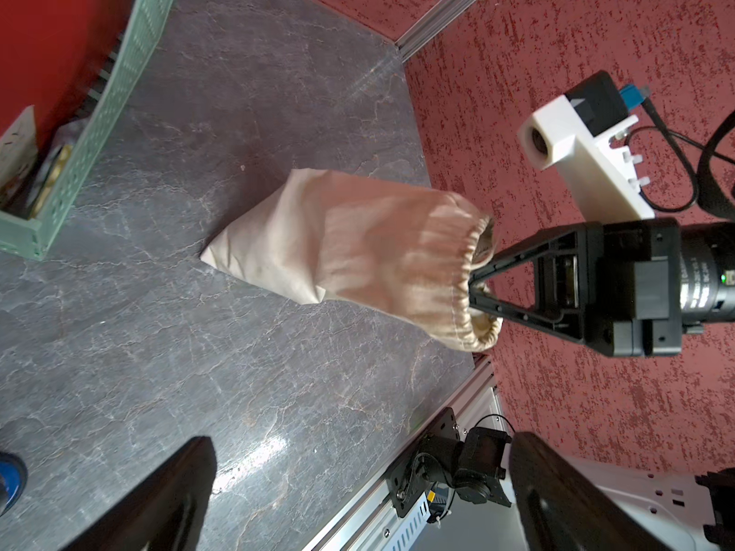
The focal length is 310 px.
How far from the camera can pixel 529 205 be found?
0.651m

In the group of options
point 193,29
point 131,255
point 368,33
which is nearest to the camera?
point 131,255

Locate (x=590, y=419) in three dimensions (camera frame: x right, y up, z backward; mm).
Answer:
(464, -282, -655)

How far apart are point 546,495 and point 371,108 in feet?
2.057

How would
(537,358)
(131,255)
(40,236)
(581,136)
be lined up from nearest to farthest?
(581,136) → (40,236) → (131,255) → (537,358)

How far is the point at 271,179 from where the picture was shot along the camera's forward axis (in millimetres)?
412

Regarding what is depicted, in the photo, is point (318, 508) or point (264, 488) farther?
point (318, 508)

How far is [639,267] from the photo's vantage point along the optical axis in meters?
0.154

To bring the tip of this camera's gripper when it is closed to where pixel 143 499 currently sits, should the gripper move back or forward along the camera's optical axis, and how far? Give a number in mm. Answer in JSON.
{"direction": "back", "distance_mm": 27}

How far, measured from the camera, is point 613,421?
62.7 centimetres

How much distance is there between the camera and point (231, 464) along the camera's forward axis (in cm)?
32.3

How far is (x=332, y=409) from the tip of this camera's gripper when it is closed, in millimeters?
355

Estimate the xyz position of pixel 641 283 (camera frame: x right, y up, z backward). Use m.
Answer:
(0.133, -0.004, -0.154)

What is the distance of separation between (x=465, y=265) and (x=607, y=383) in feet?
2.080

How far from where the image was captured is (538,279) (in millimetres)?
205

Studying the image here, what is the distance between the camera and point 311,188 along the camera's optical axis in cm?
28.3

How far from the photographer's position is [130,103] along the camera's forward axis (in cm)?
30.9

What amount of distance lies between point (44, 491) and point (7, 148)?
0.230 m

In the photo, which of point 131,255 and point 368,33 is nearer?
point 131,255

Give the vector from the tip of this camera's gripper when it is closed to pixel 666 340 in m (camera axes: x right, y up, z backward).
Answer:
(0.146, 0.021, -0.057)

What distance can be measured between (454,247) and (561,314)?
0.235 ft

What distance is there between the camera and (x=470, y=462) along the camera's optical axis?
16.81 inches

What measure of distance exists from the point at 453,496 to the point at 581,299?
52.9 cm

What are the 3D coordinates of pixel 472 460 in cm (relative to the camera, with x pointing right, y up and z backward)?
(14.2, -23.7, -42.7)

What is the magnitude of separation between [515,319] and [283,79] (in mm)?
450

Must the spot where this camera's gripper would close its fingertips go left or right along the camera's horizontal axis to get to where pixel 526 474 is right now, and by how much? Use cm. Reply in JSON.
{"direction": "right", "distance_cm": 4.6}

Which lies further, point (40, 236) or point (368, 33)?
point (368, 33)
